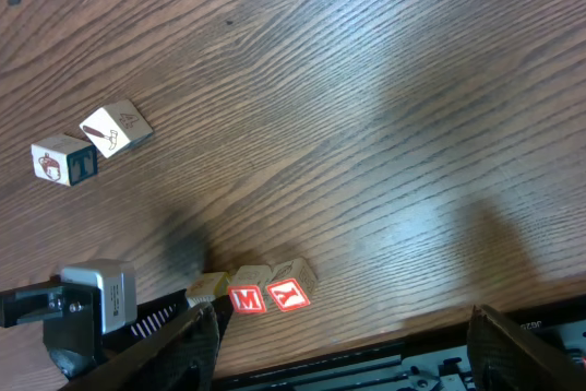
**Question:** Quick check: width of the pale block at column 291, row 283?
A: 0.019 m B: 0.203 m C: 0.042 m D: 0.093 m
**Answer:** C

